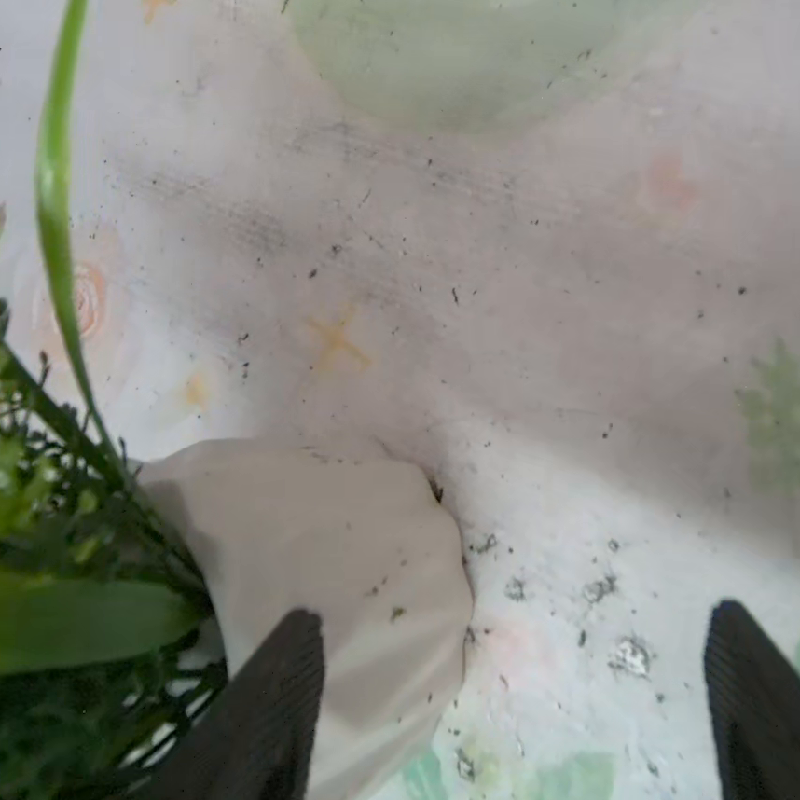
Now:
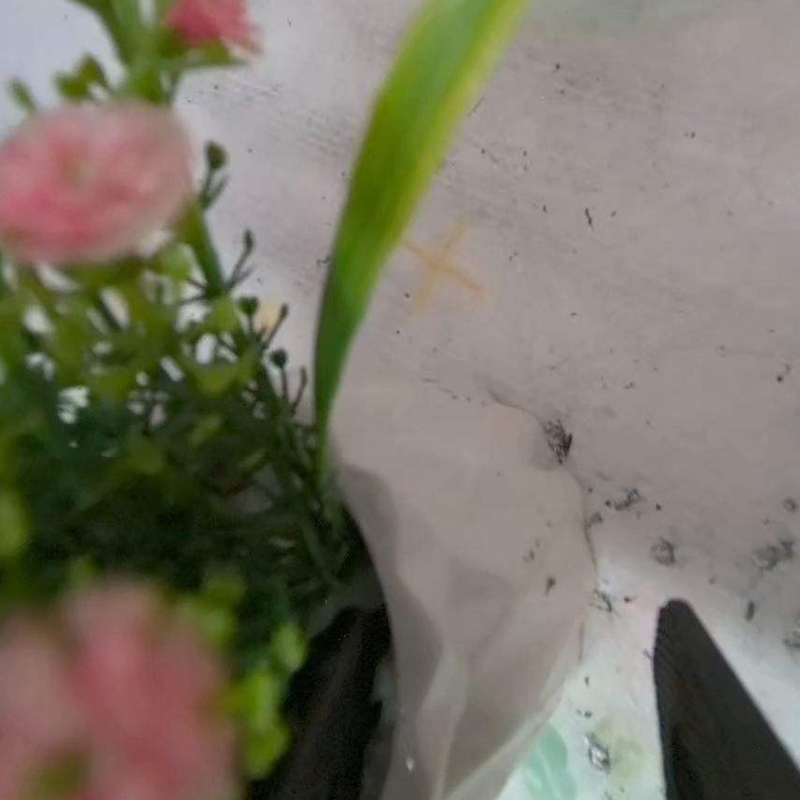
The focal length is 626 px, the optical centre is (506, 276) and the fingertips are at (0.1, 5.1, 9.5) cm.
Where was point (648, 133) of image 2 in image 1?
[501, 221]
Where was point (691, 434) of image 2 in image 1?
[536, 486]
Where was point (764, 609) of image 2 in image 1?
[593, 636]
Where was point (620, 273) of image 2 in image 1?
[480, 345]
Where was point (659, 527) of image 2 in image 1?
[511, 567]
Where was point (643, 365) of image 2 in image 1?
[498, 425]
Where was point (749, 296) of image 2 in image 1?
[581, 363]
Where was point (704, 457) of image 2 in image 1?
[546, 505]
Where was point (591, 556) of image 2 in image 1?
[467, 593]
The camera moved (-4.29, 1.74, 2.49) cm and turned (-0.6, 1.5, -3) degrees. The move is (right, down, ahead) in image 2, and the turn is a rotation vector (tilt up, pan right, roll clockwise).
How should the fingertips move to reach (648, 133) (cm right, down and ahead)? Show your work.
Same point in image 1: (501, 221)
Lens distortion: small
Corrected for the turn = (501, 221) rotated by (0.6, -1.5, 3) degrees = (488, 214)
Parallax in x = 488 − 648 = -160 px
Pixels from centre = 488 − 506 = -18 px
Depth = (focal length × move right − pixels from centre × move ahead) / parallax = (626 × (-4.29) − (-18) × 2.49) / (-160) = (-2685.54 − (-44.82)) / (-160) = -2640.72 / (-160) = 16.5 cm
Right of the camera ≈ 3.8 cm
Down from the camera ≈ -3.5 cm
From the fingertips = (right, down, depth) − fingertips = (3.8, -3.5, 16.5) − (0.1, 5.1, 9.5) = (3.7, -8.6, 7.0) cm
If I closed now, would that point be between the fingertips? no
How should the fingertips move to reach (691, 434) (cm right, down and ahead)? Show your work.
Same point in image 1: (536, 486)
Lens distortion: small
Corrected for the turn = (536, 486) rotated by (0.6, -1.5, 3) degrees = (509, 479)
Parallax in x = 509 − 691 = -182 px
Pixels from centre = 509 − 506 = 3 px
Depth = (focal length × move right − pixels from centre × move ahead) / parallax = (626 × (-4.29) − 3 × 2.49) / (-182) = (-2685.54 − 7.47) / (-182) = -2693.01 / (-182) = 14.8 cm
Right of the camera ≈ 4.4 cm
Down from the camera ≈ 3.5 cm
From the fingertips = (right, down, depth) − fingertips = (4.4, 3.5, 14.8) − (0.1, 5.1, 9.5) = (4.3, -1.6, 5.3) cm
If I closed now, would that point be between the fingertips? no
